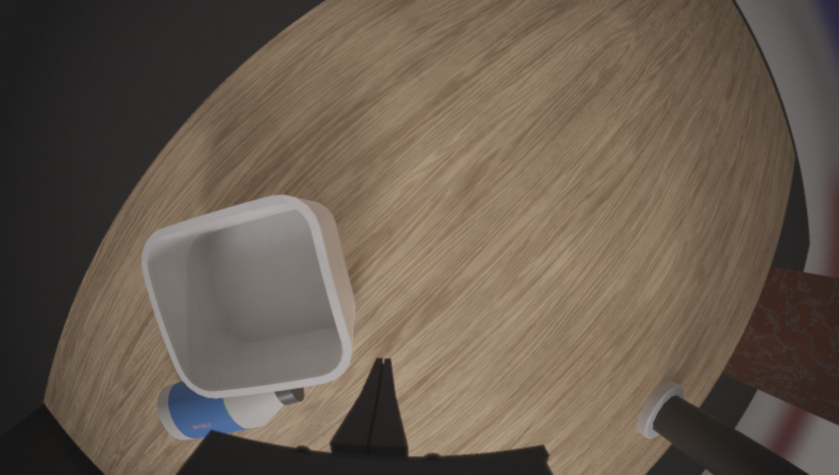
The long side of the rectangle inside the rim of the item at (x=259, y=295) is 11 cm.
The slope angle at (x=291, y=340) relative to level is 90°.
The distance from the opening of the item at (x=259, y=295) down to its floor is 8 cm.
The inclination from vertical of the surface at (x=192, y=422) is 88°.
